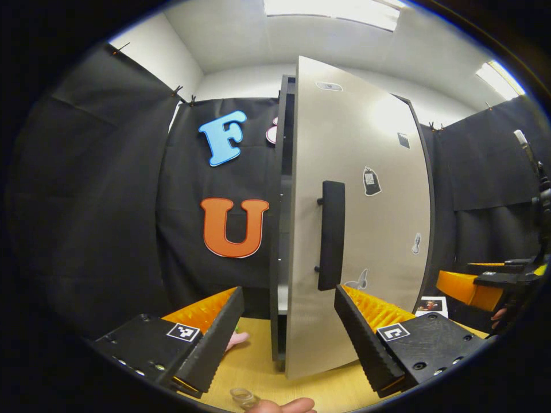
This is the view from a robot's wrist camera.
how far behind the pink plush toy located at column 235, row 340, depth-wise, is the spot at column 416, row 90 in cm? Answer: 55 cm
distance camera the spot at column 218, row 172
(Unit: cm) Answer: 88 cm
I'm trying to tell which is farther from the camera, the spot at column 233, row 195 or the spot at column 179, row 315. Answer: The spot at column 233, row 195
If I'm looking through this camera, how far away is the spot at column 260, row 78 in cm? Answer: 108 cm
please estimate depth for the spot at column 216, row 155
(Unit: cm) Answer: 90 cm
